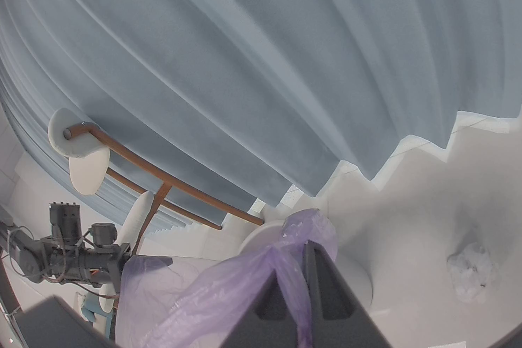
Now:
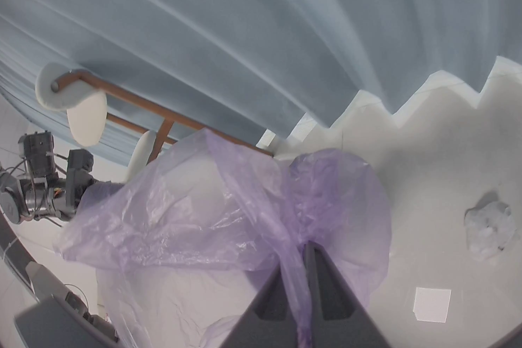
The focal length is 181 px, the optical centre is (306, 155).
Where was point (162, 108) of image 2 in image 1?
[161, 171]
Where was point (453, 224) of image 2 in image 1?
[438, 272]
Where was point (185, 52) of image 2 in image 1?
[188, 126]
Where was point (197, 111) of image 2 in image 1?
[193, 178]
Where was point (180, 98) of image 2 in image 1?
[178, 165]
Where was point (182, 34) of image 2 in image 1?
[185, 110]
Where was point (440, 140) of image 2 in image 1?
[415, 197]
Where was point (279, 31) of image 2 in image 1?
[269, 115]
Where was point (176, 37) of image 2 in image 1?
[180, 112]
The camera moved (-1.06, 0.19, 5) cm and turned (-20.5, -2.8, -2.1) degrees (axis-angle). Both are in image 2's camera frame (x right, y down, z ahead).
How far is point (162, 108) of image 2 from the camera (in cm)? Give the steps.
In image 1: (161, 171)
Lens distortion: too large to triangulate
Depth ≈ 38.9 cm
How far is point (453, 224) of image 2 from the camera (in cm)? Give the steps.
In image 1: (438, 272)
Lens distortion: too large to triangulate
Depth ≈ 27.1 cm
